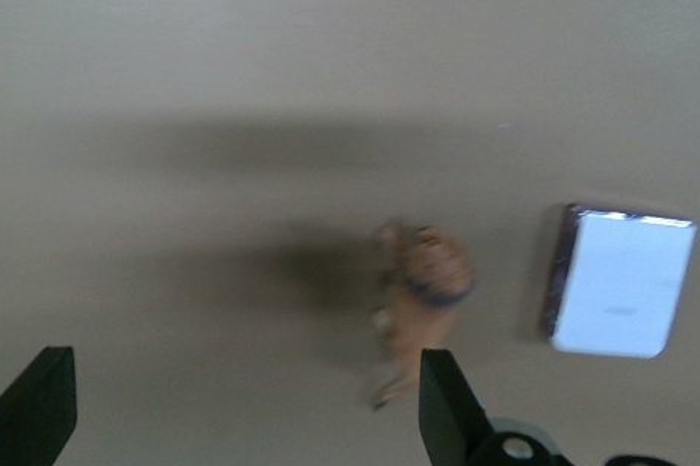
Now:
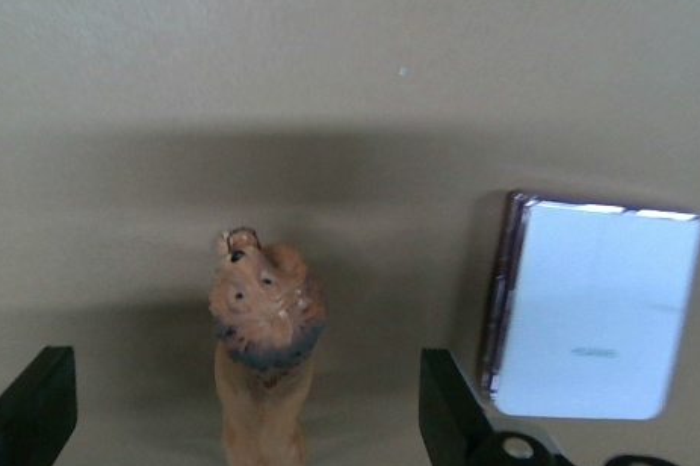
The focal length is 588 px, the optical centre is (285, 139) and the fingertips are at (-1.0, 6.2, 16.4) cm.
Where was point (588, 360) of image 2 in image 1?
[616, 316]
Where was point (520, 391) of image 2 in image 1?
[570, 335]
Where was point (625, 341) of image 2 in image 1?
[641, 304]
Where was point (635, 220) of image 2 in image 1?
[650, 224]
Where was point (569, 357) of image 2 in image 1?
[603, 314]
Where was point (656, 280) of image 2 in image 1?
[663, 266]
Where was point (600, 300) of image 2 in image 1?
[625, 277]
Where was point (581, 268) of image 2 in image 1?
[614, 255]
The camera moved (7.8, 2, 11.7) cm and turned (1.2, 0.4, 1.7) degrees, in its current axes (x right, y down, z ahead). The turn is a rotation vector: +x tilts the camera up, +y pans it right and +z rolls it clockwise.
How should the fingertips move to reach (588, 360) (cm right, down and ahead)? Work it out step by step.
Same point in image 1: (616, 316)
Lens distortion: small
With the camera's turn undone = (616, 316) rotated by (-1.2, -0.4, -1.7) degrees = (618, 319)
Disparity in y = 319 - 360 = -41 px
Pixels from centre = 319 - 139 = 180 px
Depth = (focal length × move down - pixels from centre × move ahead) / disparity = (588 × 2 - 180 × 11.7) / (-41) = (1176 - 2106) / (-41) = -930 / (-41) = 22.7 cm
Right of the camera = (x - centre x) × depth / focal length = (588 - 285) × 22.7 / 588 = 11.7 cm
Down from the camera = (y - centre y) × depth / focal length = (360 - 139) × 22.7 / 588 = 8.5 cm
Offset = (right, down, depth) - fingertips = (11.7, 8.5, 22.7) - (-1.0, 6.2, 16.4) = (12.7, 2.3, 6.3) cm
Would the fingertips close on that exact spot? no
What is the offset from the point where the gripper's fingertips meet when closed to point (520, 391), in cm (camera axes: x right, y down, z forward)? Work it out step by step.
Same point in image 1: (570, 335)
Lens distortion: small
With the camera's turn undone = (570, 335) rotated by (-1.2, -0.4, -1.7) degrees = (573, 340)
Disparity in x = 573 - 520 = 53 px
Pixels from centre = 573 - 285 = 288 px
Depth = (focal length × move right - pixels from centre × move ahead) / disparity = (588 × 7.8 - 288 × 11.7) / 53 = (4586.4 - 3369.6) / 53 = 1216.8 / 53 = 23.0 cm
Right of the camera = (x - centre x) × depth / focal length = (520 - 285) × 23.0 / 588 = 9.2 cm
Down from the camera = (y - centre y) × depth / focal length = (391 - 139) × 23.0 / 588 = 9.9 cm
Offset = (right, down, depth) - fingertips = (9.2, 9.9, 23.0) - (-1.0, 6.2, 16.4) = (10.2, 3.7, 6.6) cm
Would the fingertips close on that exact spot? no
